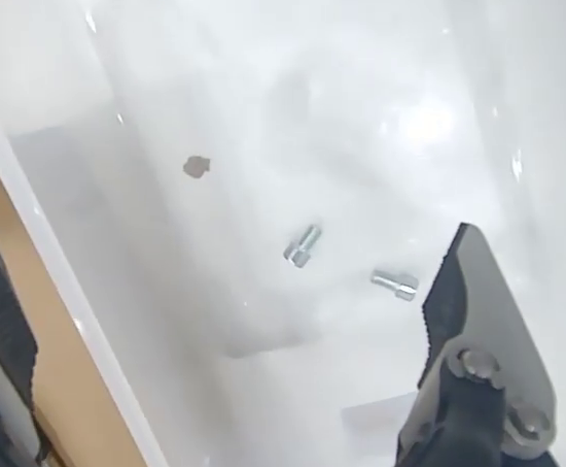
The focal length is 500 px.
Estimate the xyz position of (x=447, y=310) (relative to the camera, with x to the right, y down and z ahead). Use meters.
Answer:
(0.034, 0.016, 0.114)

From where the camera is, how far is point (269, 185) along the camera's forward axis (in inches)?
9.63

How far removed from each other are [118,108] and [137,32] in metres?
0.037

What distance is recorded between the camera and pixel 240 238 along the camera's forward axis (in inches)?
10.03

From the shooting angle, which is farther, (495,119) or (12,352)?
(495,119)

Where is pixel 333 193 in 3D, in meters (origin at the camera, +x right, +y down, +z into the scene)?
(0.024, -0.020, 0.247)

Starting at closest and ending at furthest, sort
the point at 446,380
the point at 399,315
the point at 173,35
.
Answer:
1. the point at 446,380
2. the point at 173,35
3. the point at 399,315

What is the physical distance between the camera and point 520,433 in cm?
9.1

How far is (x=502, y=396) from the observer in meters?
0.091

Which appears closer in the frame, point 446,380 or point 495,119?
point 446,380

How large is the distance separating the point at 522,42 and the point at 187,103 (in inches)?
5.65

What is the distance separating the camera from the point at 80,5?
0.208m

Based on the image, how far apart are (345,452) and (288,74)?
21.5 centimetres

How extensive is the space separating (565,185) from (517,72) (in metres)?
0.056

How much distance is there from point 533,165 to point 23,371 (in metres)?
0.226

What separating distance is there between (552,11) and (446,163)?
72 millimetres

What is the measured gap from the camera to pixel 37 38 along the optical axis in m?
0.192

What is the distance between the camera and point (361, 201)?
249 mm

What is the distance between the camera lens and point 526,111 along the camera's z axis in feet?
0.756

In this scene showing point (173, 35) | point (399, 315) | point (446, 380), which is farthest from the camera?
point (399, 315)

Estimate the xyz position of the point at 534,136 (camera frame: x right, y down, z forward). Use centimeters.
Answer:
(10.8, -4.2, 23.5)

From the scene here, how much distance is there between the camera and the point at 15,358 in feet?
0.308

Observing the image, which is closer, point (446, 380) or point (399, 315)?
point (446, 380)
